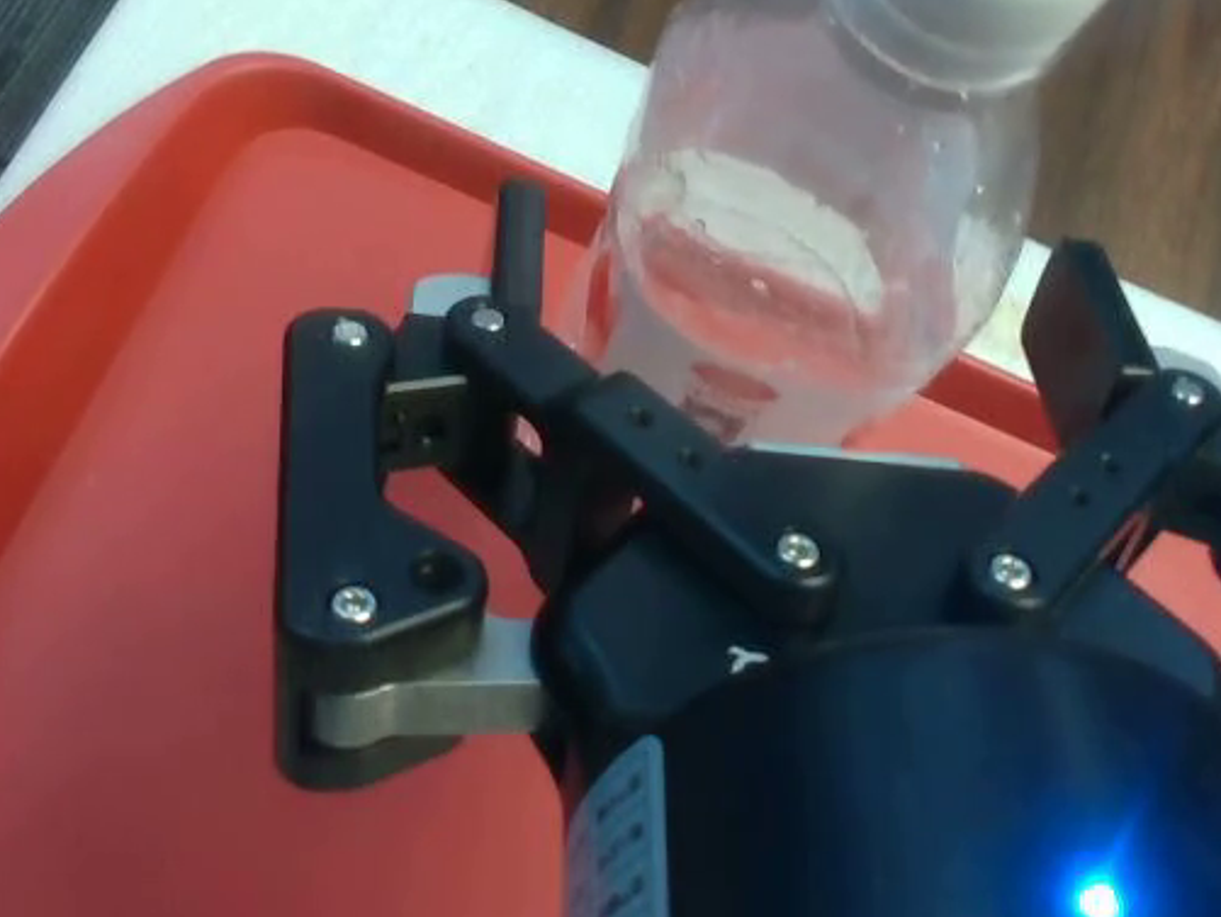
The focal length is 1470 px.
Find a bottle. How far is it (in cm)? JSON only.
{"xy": [811, 234], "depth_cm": 20.4}
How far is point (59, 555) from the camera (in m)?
0.35
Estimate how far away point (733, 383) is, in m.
0.23
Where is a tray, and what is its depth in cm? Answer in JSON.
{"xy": [69, 825], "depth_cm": 32.7}
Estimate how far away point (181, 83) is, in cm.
37.5
